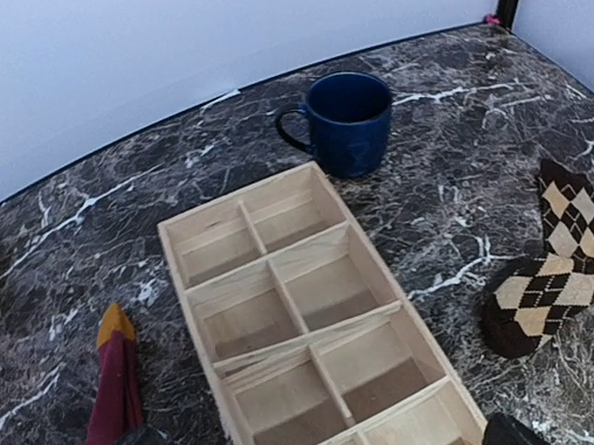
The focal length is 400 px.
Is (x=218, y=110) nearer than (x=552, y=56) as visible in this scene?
Yes

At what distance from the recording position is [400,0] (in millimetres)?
573

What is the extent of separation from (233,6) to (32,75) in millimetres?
273

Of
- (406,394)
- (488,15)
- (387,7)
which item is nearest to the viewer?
(406,394)

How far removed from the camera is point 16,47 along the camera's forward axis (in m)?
0.37

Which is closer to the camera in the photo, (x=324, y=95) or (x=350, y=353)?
(x=350, y=353)

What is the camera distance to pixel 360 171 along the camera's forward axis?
0.42m

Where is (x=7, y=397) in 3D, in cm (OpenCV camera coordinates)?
(-30.2, 17.7, 31.4)

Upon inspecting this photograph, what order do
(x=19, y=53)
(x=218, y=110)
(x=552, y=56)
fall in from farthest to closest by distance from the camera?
(x=552, y=56)
(x=218, y=110)
(x=19, y=53)

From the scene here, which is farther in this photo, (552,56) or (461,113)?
(552,56)

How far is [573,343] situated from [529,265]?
0.09m

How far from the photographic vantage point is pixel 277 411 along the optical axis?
0.30 metres

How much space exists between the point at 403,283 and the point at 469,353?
88 mm

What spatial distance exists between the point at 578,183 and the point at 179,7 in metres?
0.53

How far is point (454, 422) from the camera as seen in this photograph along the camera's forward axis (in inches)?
10.91

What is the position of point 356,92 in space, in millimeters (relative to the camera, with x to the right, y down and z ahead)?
(63, -141, 417)

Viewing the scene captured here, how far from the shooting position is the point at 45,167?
50.1 centimetres

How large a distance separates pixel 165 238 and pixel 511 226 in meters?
0.34

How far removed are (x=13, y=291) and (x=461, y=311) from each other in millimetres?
484

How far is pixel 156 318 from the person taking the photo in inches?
14.05

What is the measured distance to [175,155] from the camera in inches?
18.93

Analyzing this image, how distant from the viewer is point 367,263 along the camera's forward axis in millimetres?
331

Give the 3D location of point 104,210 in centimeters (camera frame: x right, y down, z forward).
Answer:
(-22.9, -1.5, 44.1)
